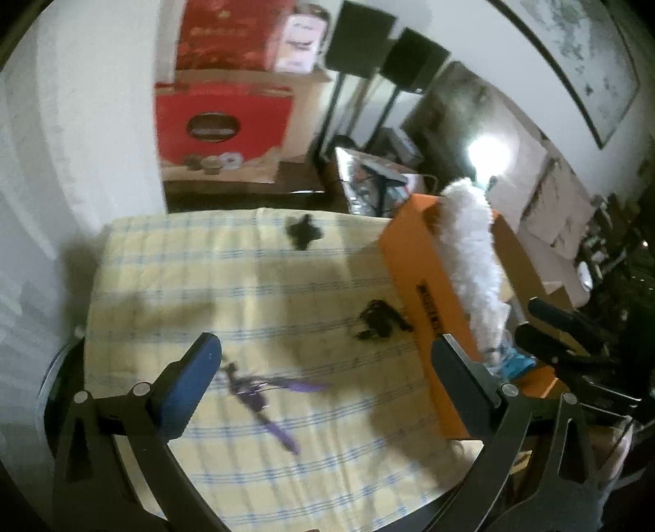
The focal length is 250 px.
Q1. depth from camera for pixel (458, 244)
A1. Maybe 26.0 centimeters.

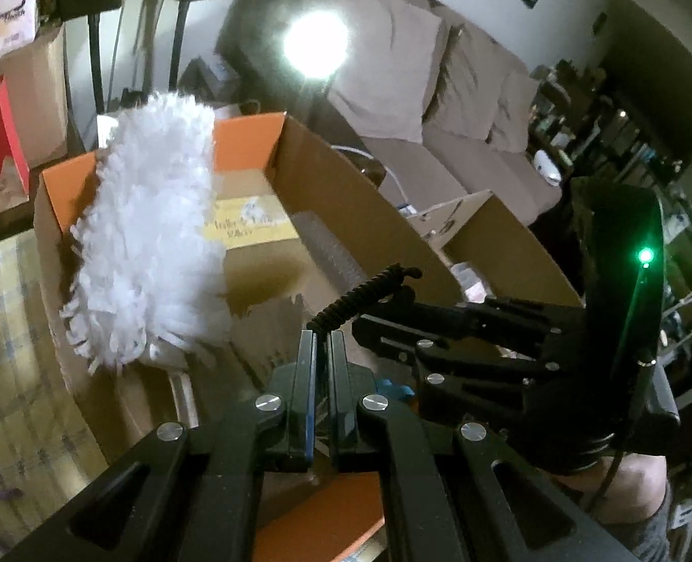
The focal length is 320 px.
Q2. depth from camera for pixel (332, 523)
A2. Maybe 14.1 centimeters.

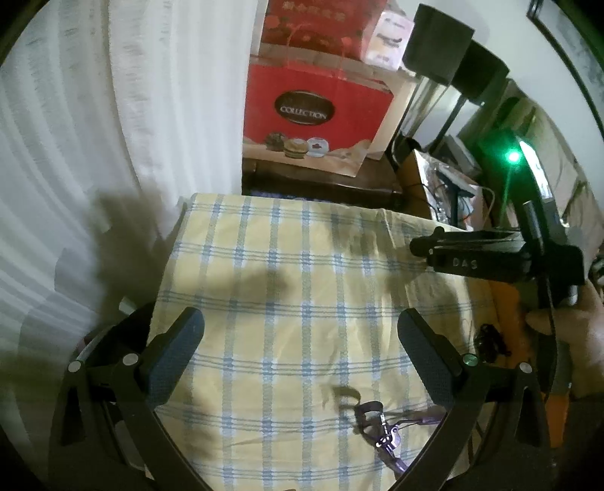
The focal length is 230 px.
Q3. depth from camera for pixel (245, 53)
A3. Maybe 23.0 centimeters.

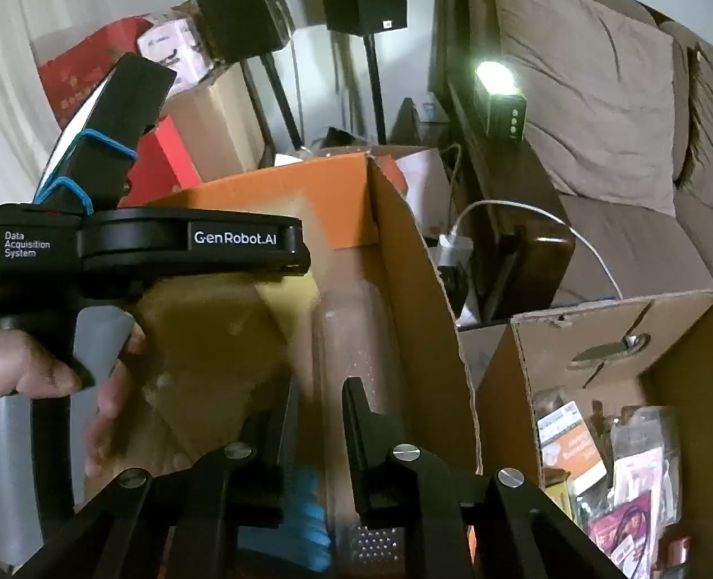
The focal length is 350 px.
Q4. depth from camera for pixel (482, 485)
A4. Maybe 6.9 centimeters.

